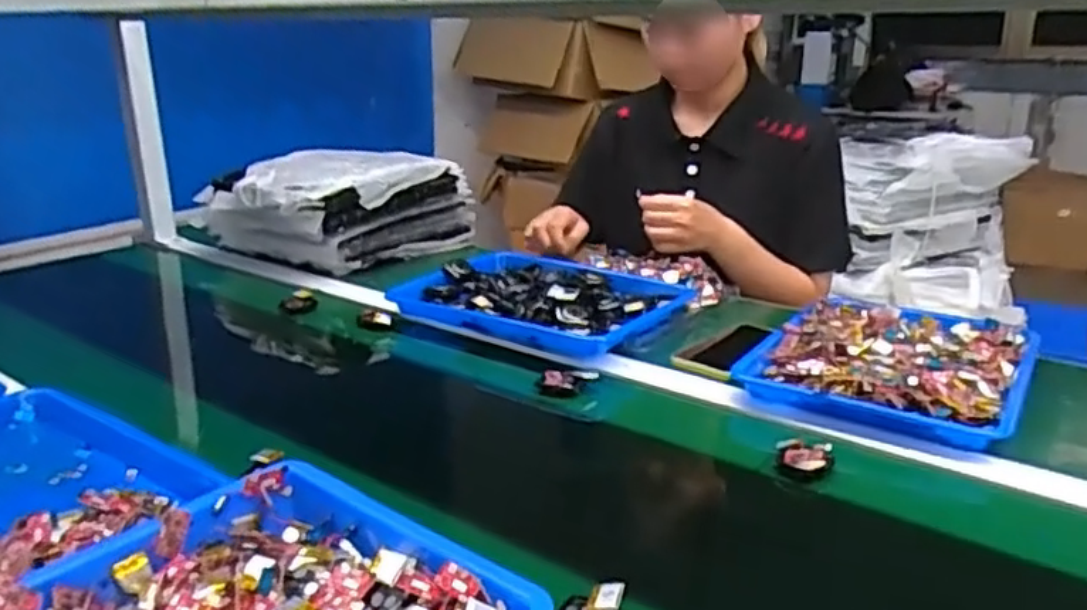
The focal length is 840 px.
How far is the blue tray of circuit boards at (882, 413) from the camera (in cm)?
85.5
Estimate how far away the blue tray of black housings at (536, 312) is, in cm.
106.9
